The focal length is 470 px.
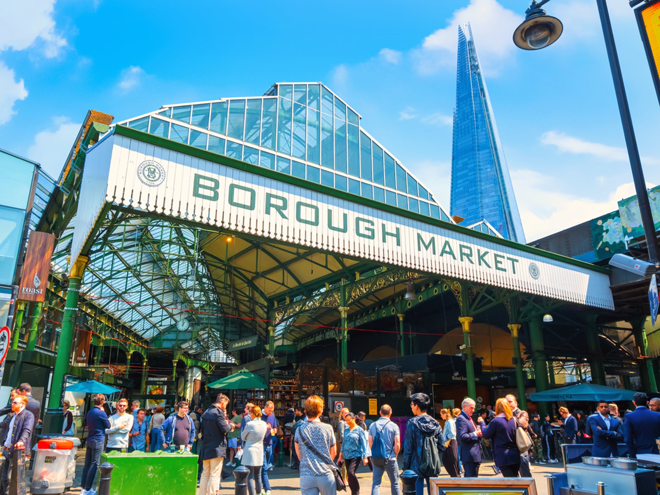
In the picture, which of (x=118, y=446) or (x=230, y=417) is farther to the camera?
(x=230, y=417)

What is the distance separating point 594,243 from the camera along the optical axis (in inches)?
799

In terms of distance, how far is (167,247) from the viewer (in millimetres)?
25875

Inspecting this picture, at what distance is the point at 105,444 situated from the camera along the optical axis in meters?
8.72

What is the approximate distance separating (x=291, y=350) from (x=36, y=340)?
13.7m

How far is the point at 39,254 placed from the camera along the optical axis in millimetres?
14055

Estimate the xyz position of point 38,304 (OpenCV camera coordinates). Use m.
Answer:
(-11.82, 2.30, 19.28)

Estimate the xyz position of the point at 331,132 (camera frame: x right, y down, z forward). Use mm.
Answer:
(56, -5673, 23516)

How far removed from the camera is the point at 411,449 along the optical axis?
683cm

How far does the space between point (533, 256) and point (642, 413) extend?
8003mm

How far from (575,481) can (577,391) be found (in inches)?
504

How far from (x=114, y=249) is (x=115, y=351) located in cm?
2260

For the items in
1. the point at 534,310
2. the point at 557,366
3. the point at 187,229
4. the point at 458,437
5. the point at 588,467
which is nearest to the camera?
the point at 588,467

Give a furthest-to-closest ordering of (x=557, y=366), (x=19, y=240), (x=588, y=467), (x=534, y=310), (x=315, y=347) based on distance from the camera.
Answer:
(x=315, y=347) > (x=557, y=366) > (x=534, y=310) > (x=19, y=240) > (x=588, y=467)

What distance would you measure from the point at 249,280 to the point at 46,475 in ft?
57.1

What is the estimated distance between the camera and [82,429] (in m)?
24.5

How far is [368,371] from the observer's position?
18578 mm

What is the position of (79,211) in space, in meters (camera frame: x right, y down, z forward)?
(-5.72, -0.82, 10.85)

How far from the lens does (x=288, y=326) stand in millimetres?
27281

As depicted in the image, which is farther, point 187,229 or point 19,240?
point 187,229

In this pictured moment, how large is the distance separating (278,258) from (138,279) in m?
8.57

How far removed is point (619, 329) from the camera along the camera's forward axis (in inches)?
971

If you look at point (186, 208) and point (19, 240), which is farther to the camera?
point (19, 240)
